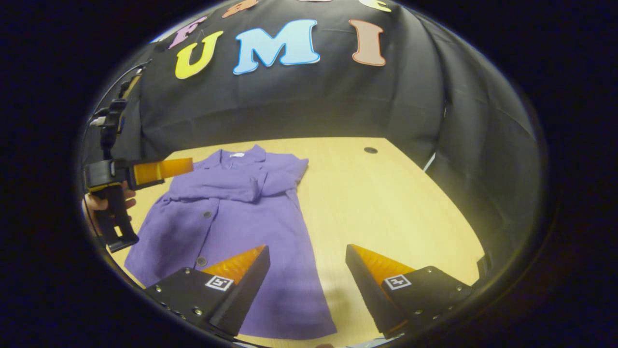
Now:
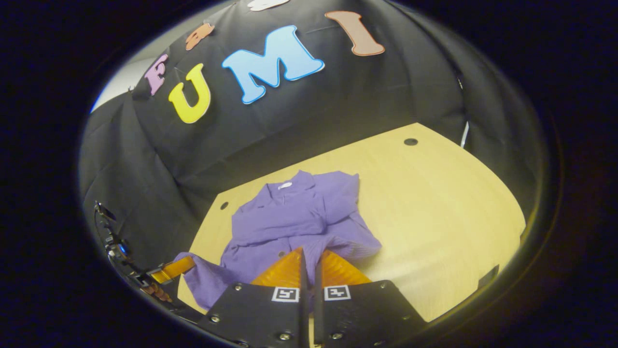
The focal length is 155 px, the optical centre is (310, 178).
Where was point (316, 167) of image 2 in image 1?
[273, 147]
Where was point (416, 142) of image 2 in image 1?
[375, 152]
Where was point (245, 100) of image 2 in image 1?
[235, 71]
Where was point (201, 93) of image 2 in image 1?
[204, 55]
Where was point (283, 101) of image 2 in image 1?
[267, 80]
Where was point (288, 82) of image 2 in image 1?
[280, 65]
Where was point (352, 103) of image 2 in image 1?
[329, 100]
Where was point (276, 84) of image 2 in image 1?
[269, 64]
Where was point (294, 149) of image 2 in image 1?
[258, 128]
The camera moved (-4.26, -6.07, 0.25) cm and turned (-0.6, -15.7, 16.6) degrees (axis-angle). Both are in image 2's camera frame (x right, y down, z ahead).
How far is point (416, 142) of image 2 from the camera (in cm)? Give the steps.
In image 1: (375, 152)
Lens distortion: too large to triangulate
Depth by eye ≈ 44.1 cm
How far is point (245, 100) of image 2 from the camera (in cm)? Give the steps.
In image 1: (235, 71)
Lens distortion: too large to triangulate
Depth by eye ≈ 50.1 cm
